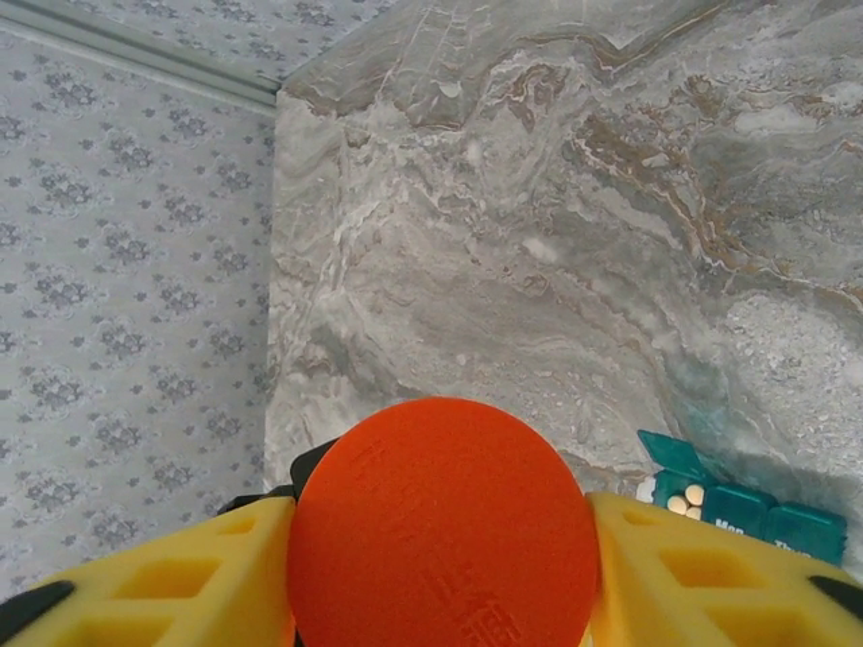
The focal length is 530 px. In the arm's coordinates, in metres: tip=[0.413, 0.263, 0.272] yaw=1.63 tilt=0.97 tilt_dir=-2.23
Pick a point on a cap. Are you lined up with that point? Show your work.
Cap: at (440, 512)
Where the gripper would land if it went straight down: (439, 523)
Error right in the picture: about 0.009 m
Error up in the picture: about 0.003 m
Picture right, in the arm's axes = (cos(yaw), sin(yaw)) = (cos(1.63), sin(1.63)) = (-0.059, 0.998)
Picture up, in the arm's axes = (-sin(yaw), cos(yaw)) = (-0.998, -0.059)
Move = error right * picture right + error up * picture up = 0.009 * (-0.059, 0.998) + 0.003 * (-0.998, -0.059) = (-0.004, 0.009) m
Target = tip + move = (0.413, 0.263) + (-0.004, 0.009) = (0.409, 0.272) m
Distance to move = sqrt((-0.004)^2 + 0.009^2) = 0.010 m
Lined up (within 0.02 m)? 0.010 < 0.02, so yes
